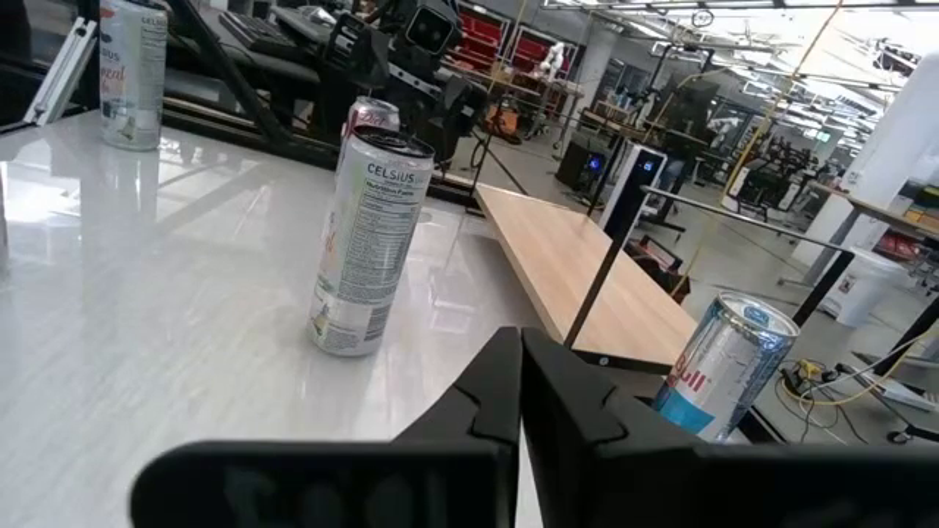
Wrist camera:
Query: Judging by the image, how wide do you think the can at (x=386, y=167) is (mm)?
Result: 56 mm or so.
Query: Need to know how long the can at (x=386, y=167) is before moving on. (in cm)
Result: around 15.8 cm
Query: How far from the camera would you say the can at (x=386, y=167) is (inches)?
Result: About 11.2 in.
